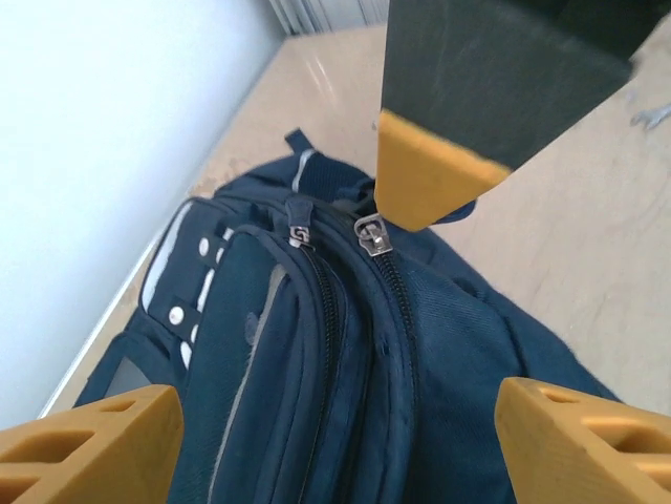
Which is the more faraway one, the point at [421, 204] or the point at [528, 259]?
the point at [528, 259]
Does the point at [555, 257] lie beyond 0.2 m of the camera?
yes
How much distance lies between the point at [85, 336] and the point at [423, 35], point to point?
0.612 m
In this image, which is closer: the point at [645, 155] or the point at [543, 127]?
the point at [543, 127]
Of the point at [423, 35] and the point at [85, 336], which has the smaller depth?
the point at [423, 35]
